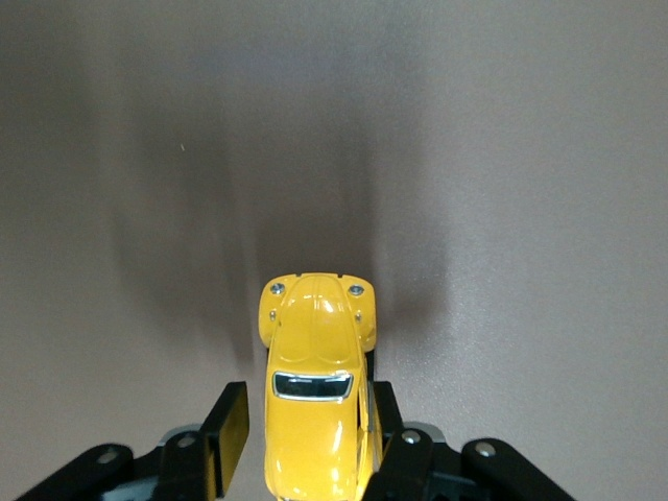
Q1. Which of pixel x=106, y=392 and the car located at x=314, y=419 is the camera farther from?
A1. pixel x=106, y=392

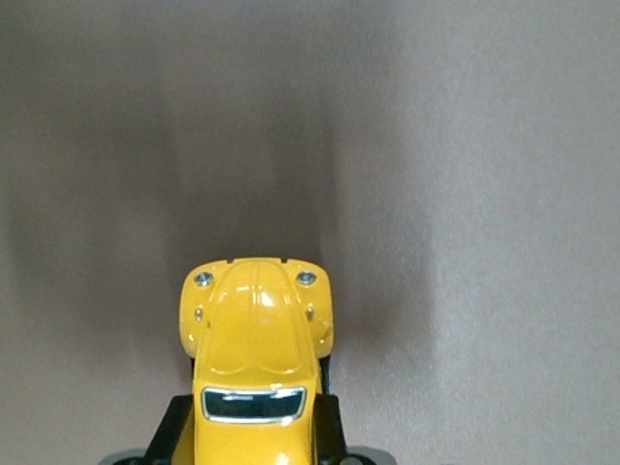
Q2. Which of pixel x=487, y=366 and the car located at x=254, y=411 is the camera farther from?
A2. pixel x=487, y=366

